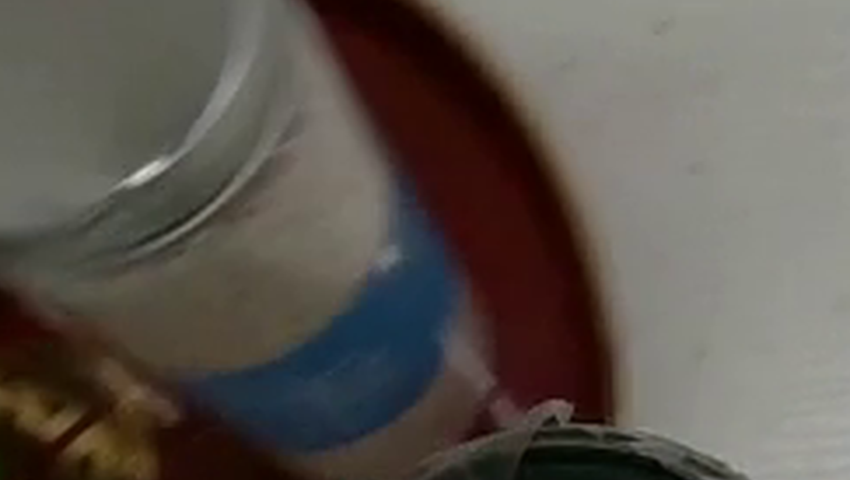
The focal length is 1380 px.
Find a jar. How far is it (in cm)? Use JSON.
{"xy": [96, 75], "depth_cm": 17.9}
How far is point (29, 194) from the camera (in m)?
0.176
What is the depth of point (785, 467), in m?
0.310
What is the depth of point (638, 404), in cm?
31.8
